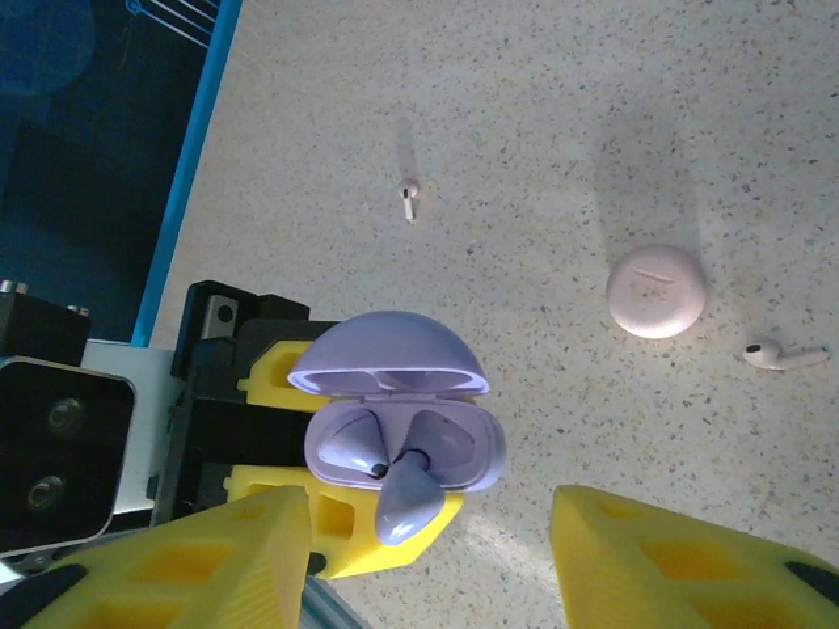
If this photo were flipped horizontally, which side would the closed pale pink round case at (656,291) be on, left or right? left
Gripper yanks the white earbud at (781,361) sideways, camera view: which way does it go, left or right? left
